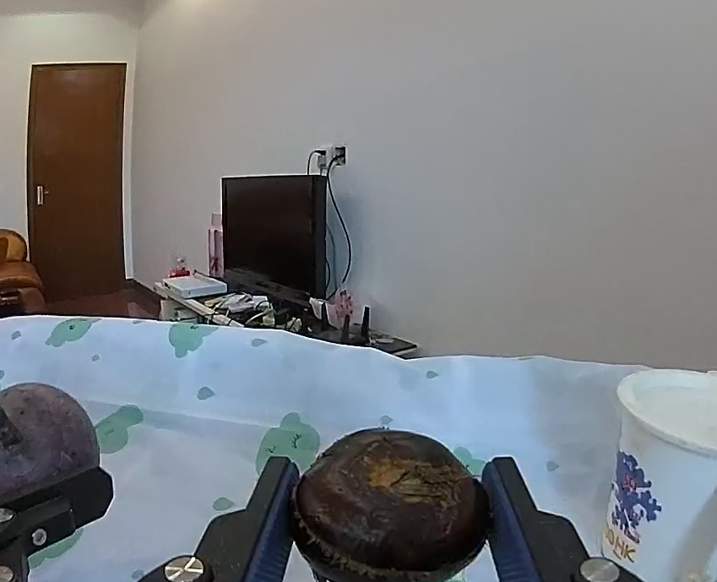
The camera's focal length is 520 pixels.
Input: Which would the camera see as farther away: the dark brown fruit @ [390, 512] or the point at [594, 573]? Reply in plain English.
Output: the dark brown fruit @ [390, 512]
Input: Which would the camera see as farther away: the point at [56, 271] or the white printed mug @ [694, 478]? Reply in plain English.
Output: the point at [56, 271]
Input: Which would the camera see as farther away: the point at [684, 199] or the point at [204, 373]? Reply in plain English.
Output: the point at [684, 199]
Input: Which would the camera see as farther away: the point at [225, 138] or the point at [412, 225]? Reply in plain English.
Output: the point at [225, 138]
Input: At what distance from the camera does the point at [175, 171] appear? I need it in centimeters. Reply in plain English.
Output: Maybe 319.2 cm.
